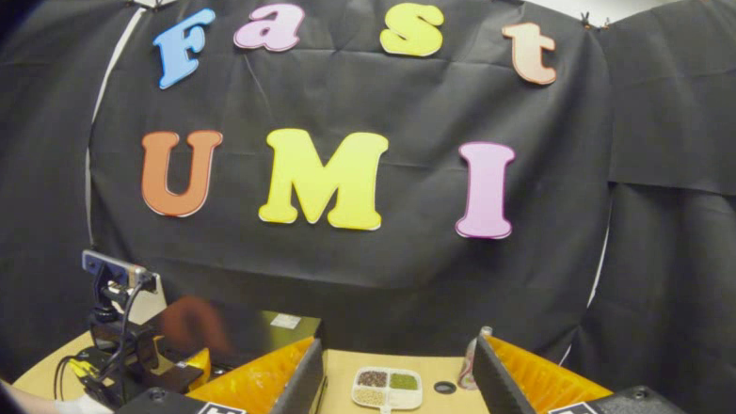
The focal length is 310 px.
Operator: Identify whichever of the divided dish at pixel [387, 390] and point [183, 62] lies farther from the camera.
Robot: Point [183, 62] is further away.
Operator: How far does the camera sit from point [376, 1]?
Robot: I'd estimate 82.7 cm.
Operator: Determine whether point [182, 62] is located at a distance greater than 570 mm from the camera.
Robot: yes
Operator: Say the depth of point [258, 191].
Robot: It's about 82.5 cm away.
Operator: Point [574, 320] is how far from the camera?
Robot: Maybe 75.5 cm.
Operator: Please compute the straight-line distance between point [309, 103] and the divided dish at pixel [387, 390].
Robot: Straight line: 87.9 cm.
